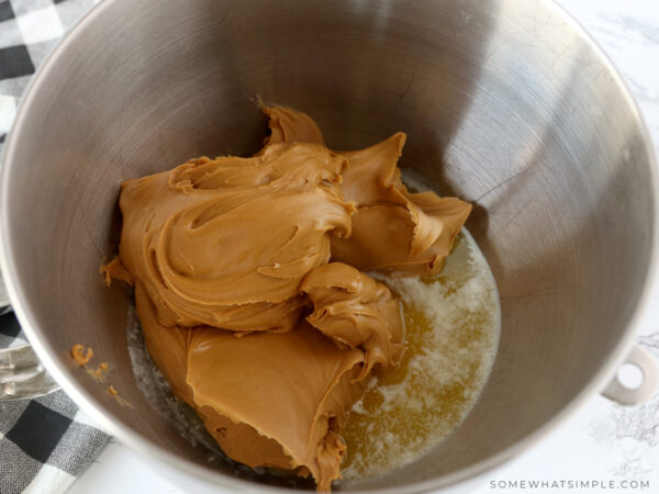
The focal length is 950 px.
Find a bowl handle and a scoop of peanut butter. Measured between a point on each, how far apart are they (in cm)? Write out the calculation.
Bowl handle: pixel (644, 386), depth ≈ 31.0 cm
Scoop of peanut butter: pixel (277, 284), depth ≈ 34.6 cm
Offset in the image plane ≈ 12.6 cm
Depth offset = 34.6 - 31.0 = 3.6 cm
Straight-line distance = √(offset in the image plane² + depth offset²) = √(12.6² + 3.6²) = 13.1 cm
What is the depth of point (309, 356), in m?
0.352
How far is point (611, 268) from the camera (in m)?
0.339
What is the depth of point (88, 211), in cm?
35.0
